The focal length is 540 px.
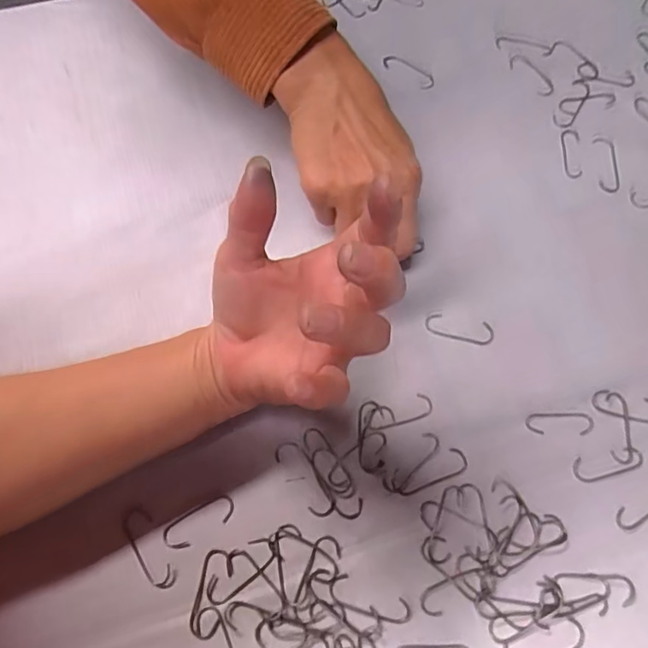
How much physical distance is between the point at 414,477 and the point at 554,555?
85 mm

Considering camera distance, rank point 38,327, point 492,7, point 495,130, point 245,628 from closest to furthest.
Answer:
point 245,628 → point 38,327 → point 495,130 → point 492,7

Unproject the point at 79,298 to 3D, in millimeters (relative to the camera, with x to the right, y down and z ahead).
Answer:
(-158, -16, 348)

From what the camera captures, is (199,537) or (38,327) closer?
(199,537)

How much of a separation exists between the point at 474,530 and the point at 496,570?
2.3 cm

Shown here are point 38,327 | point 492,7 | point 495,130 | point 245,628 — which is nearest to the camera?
point 245,628

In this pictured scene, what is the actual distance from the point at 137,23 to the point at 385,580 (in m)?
0.444

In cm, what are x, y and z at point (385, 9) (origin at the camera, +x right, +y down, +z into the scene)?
(5.2, -26.7, 45.8)

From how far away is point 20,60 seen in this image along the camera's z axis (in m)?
0.425

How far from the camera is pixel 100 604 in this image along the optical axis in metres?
0.283

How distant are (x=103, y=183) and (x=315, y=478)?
0.256 m

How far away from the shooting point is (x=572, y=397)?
1.084 feet

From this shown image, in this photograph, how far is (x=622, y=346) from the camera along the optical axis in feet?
1.122

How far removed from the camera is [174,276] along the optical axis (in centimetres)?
35.7

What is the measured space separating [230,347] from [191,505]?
0.327 feet

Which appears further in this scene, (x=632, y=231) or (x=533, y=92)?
(x=533, y=92)

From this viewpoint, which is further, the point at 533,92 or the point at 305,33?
the point at 533,92

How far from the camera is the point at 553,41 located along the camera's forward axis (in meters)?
0.442

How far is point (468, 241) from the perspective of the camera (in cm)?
37.3

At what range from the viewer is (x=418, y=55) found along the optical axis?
0.436m

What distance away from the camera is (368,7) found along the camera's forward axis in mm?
456

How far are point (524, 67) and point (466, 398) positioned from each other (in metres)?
0.283

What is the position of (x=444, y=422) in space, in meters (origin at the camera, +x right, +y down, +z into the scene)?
(0.073, 0.059, 0.324)
